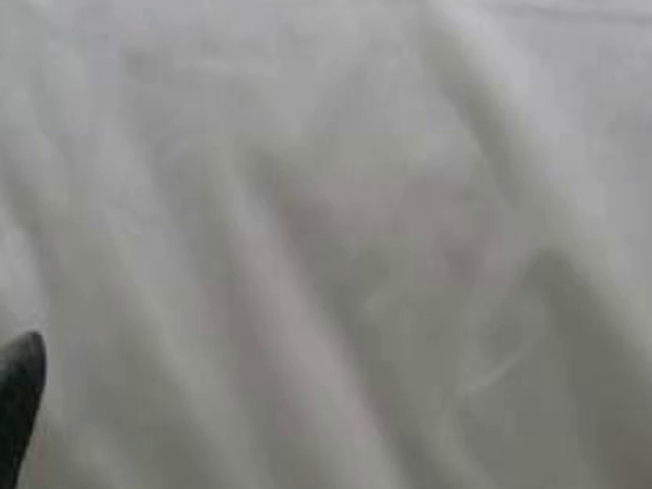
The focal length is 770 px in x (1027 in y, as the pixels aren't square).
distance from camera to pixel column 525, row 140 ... 22.3 centimeters
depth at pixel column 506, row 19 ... 23.2 centimeters
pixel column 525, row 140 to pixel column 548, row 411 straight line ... 5.8 centimeters
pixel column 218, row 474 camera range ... 22.7 centimeters
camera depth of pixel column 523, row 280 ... 21.6 centimeters
